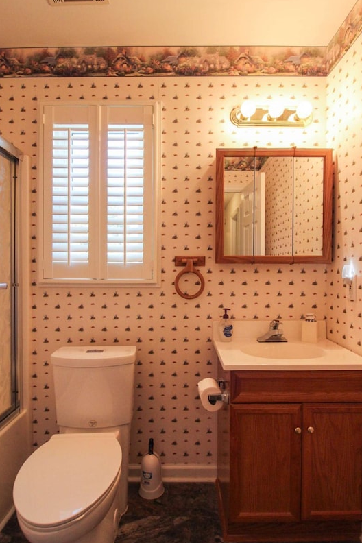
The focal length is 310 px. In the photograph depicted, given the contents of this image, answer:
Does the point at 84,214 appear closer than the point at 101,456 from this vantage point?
No

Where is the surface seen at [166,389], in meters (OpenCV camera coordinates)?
(-0.09, 0.73, 1.90)

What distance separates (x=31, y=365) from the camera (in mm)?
1903

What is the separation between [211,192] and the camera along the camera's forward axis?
1.90 meters

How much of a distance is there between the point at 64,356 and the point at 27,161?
3.88ft

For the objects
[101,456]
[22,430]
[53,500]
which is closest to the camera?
[53,500]

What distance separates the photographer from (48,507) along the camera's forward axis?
106 cm

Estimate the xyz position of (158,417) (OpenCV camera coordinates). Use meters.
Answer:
(-0.14, 0.90, 1.90)

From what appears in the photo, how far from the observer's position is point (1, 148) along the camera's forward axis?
5.47 feet

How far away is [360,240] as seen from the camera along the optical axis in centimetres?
157

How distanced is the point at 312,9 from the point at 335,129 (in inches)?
24.0

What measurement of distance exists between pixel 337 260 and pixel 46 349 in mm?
1823

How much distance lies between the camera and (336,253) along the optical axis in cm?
181

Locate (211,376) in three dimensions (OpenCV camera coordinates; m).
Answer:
(0.19, 0.65, 1.90)

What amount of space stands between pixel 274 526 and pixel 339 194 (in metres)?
1.75

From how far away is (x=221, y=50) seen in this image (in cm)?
190

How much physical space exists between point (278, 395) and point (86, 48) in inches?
88.5

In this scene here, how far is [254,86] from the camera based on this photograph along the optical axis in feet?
6.25

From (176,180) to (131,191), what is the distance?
0.28 meters

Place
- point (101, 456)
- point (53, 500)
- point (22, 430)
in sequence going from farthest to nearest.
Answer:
point (22, 430) → point (101, 456) → point (53, 500)

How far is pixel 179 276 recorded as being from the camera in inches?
73.3

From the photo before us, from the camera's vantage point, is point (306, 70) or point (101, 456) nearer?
point (101, 456)

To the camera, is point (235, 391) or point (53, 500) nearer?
point (53, 500)
